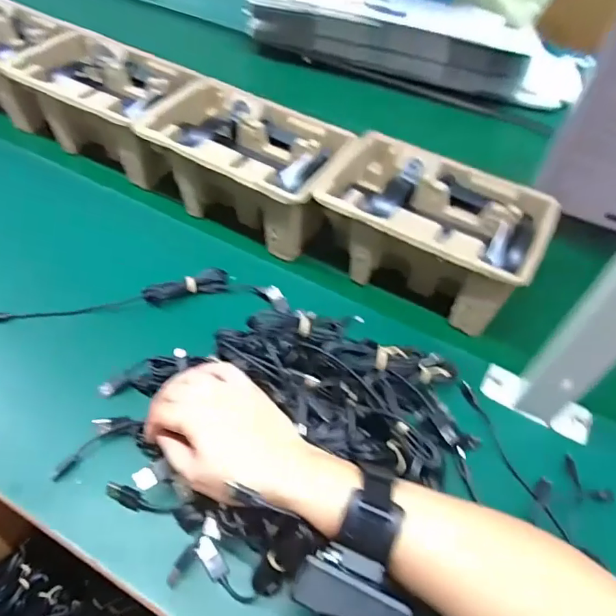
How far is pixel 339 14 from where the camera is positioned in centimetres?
88.6

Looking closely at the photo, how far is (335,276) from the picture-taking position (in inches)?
23.50

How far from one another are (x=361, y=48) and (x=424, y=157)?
17.92 inches

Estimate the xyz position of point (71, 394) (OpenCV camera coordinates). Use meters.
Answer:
(-0.324, 0.119, 0.655)

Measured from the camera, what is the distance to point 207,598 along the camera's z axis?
1.190ft

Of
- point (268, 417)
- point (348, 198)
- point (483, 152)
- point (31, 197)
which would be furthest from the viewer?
point (483, 152)

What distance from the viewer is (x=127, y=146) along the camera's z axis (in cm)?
61.1

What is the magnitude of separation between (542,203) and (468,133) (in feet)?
2.16

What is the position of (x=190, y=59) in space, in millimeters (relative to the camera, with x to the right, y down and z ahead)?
(-286, -601, 1202)

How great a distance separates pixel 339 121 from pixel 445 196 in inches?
32.09

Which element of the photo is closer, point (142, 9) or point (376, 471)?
point (376, 471)

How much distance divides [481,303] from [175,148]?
378 millimetres

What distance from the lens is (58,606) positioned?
2.047 ft

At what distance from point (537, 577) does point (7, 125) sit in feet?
2.80

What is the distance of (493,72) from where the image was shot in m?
0.82

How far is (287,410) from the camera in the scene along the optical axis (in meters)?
0.38

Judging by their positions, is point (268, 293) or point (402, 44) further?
point (402, 44)

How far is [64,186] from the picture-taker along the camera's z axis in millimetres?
675

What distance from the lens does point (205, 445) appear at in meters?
0.33

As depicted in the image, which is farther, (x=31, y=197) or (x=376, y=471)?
(x=31, y=197)

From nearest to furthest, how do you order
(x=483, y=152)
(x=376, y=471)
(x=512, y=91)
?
(x=376, y=471), (x=512, y=91), (x=483, y=152)

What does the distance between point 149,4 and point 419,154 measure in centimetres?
88.2

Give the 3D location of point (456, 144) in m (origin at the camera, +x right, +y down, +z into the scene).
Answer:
(0.338, -0.374, 1.137)
